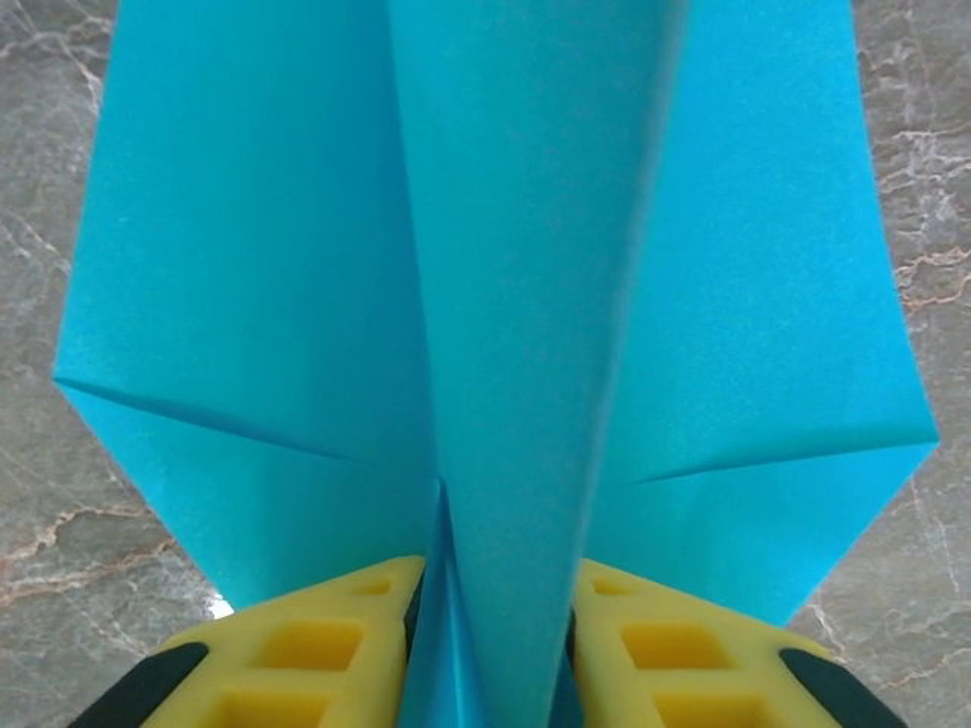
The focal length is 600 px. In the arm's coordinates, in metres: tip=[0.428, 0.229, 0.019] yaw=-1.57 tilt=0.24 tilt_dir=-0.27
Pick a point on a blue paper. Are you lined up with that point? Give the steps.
Blue paper: at (369, 294)
Spot straight below the gripper: (494, 582)
Offset right in the image: about -0.017 m
Offset up in the image: about 0.046 m
Image right, in the arm's axes = (cos(yaw), sin(yaw)) = (cos(-1.57), sin(-1.57)) = (0.001, -1.000)
Image up, in the arm's axes = (-sin(yaw), cos(yaw)) = (1.000, 0.001)
Move = offset right * image right + offset up * image up = -0.017 * (0.001, -1.000) + 0.046 * (1.000, 0.001) = (0.046, 0.017) m
New position = tip + move = (0.428, 0.229) + (0.046, 0.017) = (0.474, 0.246) m
Length of the move = sqrt(0.046^2 + 0.017^2) = 0.049 m
Lined up (within 0.02 m)? 0.049 >= 0.02, so no
